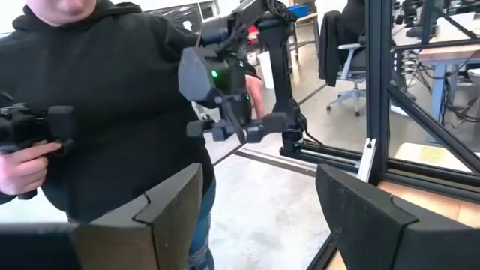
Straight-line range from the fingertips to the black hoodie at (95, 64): 44.5 cm.
